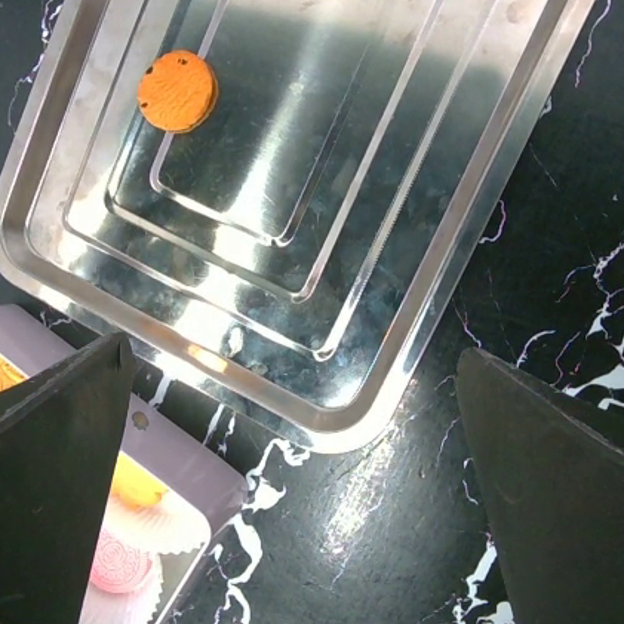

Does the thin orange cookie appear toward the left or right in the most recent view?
left
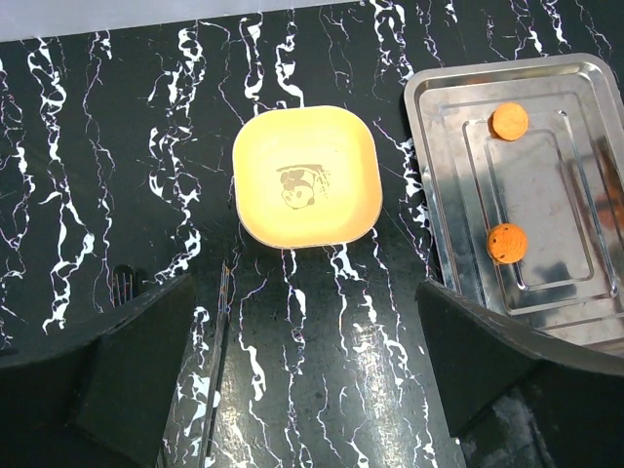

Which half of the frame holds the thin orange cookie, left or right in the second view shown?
right
